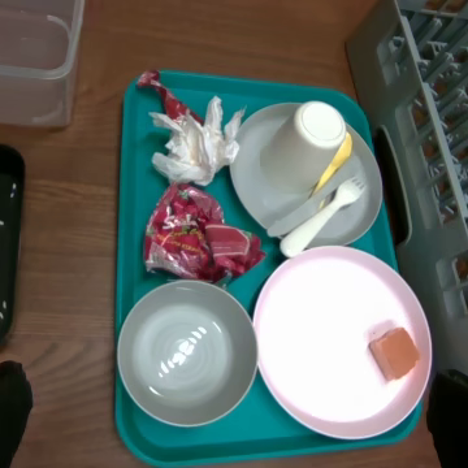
<question>Which direction, right or left, gets the white bowl at [186, 351] over to the teal tray at [259, 433]?</question>
<answer>Right</answer>
<question>Does the red wrapper at [204, 251] need to move down or up in the image so that it reaches the white bowl at [186, 351]?</question>
<answer>Down</answer>
<question>If we want the gripper farther from the red wrapper at [204, 251], do we nudge it right or left?</question>
<answer>Right</answer>
<question>Direction in the image for moving the white bowl at [186, 351] to the teal tray at [259, 433]? Answer up or down.</question>
<answer>Down</answer>
